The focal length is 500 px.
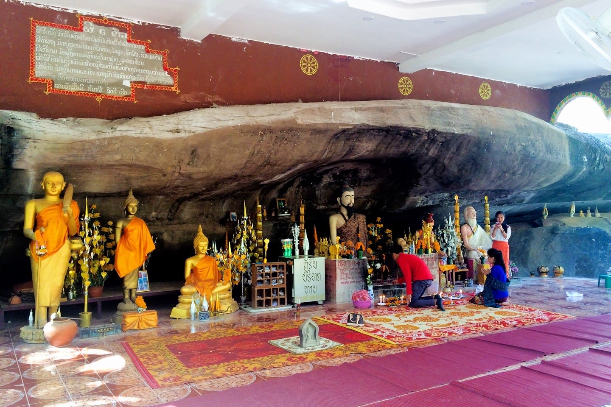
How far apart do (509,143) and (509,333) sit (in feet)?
14.7

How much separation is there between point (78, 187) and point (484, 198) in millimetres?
8019

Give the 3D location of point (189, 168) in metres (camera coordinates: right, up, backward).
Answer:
(-1.56, 0.46, -6.73)

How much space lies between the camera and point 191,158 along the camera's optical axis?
6645 mm

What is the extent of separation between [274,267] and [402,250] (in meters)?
2.08

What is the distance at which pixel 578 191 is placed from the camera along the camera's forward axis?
435 inches

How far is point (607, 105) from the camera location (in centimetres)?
1010

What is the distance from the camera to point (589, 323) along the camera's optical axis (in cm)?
590

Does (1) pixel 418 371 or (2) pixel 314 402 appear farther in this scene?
(1) pixel 418 371

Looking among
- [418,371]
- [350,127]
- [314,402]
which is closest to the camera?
[314,402]

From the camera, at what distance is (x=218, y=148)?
6723 mm

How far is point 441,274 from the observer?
8812 millimetres

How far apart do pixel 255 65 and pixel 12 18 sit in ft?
10.0

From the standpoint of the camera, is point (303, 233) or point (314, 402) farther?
point (303, 233)

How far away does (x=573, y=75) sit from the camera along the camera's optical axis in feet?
32.9

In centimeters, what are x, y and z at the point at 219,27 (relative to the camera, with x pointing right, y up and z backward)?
(-116, 238, -680)

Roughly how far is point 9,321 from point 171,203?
8.65ft

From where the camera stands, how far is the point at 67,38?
6074mm

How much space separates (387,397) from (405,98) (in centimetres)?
605

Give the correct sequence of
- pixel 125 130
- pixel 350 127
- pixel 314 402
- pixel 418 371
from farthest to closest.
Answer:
pixel 350 127 → pixel 125 130 → pixel 418 371 → pixel 314 402

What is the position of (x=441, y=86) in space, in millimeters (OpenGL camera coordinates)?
(2473, 2132, -9148)

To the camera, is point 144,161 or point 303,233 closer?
point 144,161

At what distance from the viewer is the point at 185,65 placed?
6789 millimetres
